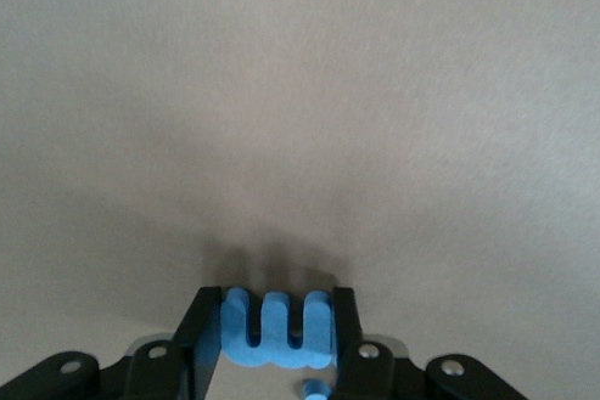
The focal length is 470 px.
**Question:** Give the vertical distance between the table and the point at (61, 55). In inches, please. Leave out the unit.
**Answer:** 0.0

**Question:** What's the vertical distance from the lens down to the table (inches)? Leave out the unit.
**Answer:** 5.9

